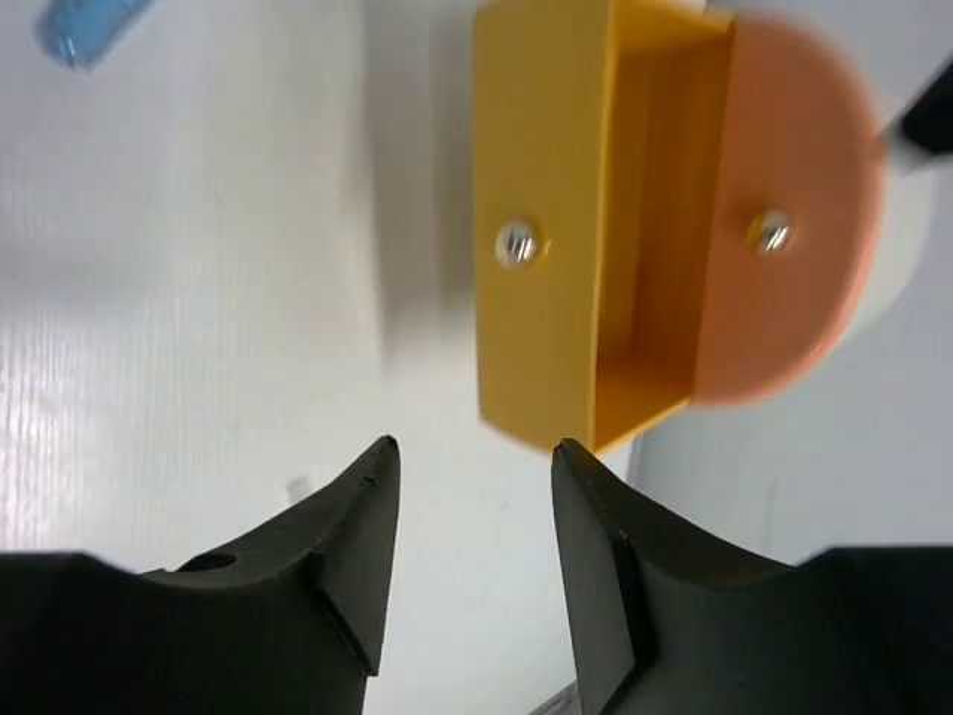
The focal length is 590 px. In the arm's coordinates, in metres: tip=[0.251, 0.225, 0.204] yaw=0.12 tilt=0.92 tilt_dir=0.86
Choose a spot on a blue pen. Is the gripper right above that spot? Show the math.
Blue pen: at (78, 30)
Going straight down, the gripper lands at: (176, 319)
Gap right in the image ≈ -0.024 m
Gap up in the image ≈ 0.130 m
Image right, in the arm's axes = (cos(yaw), sin(yaw)) = (cos(0.12), sin(0.12)) = (0.993, 0.120)
Image up, in the arm's axes = (-sin(yaw), cos(yaw)) = (-0.120, 0.993)
Move = gap right × image right + gap up × image up = -0.024 × (0.993, 0.120) + 0.130 × (-0.120, 0.993) = (-0.039, 0.126) m
New position = tip + move = (0.251, 0.225) + (-0.039, 0.126) = (0.212, 0.351) m
Length of the move = √((-0.039)² + 0.126²) = 0.132 m
Lined up (within 0.02 m)? 0.132 ≥ 0.02, so no
